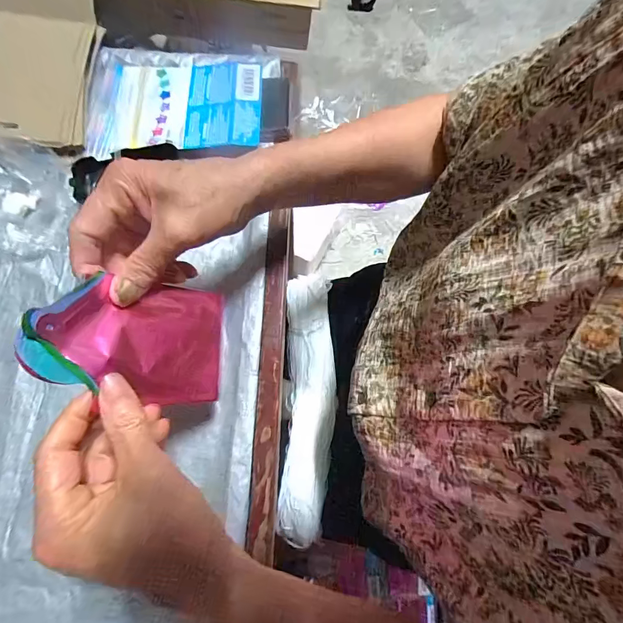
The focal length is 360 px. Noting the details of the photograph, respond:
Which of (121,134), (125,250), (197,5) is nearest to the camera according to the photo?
(125,250)

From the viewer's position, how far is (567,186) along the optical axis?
0.664 feet

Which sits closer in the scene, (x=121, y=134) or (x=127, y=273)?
(x=127, y=273)

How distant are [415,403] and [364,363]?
84 mm

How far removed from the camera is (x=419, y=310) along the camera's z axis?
301 mm

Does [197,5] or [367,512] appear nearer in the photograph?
[367,512]

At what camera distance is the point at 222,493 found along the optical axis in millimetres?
315

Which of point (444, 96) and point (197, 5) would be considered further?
point (197, 5)

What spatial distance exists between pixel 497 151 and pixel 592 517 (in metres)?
0.24

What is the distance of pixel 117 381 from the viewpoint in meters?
0.22

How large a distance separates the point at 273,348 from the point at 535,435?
22.2 centimetres

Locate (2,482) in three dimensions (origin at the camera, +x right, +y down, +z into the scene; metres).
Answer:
(-0.271, 0.150, 0.316)

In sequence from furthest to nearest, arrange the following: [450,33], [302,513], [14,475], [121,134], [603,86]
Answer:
[450,33] > [302,513] > [121,134] > [14,475] > [603,86]

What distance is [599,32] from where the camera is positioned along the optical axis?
20.2 cm

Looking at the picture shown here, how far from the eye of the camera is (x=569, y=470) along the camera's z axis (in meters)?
0.17

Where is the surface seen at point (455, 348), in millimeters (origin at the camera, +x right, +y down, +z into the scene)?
(101, 26, 252)

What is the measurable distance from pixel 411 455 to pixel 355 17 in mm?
1775

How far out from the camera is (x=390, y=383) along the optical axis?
330mm

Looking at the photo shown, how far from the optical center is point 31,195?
0.38 metres

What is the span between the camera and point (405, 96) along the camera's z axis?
1.34m

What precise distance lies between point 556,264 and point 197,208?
0.717 feet

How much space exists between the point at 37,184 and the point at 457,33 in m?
1.78

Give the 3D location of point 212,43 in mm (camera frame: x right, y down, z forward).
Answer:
(-271, -737, 992)
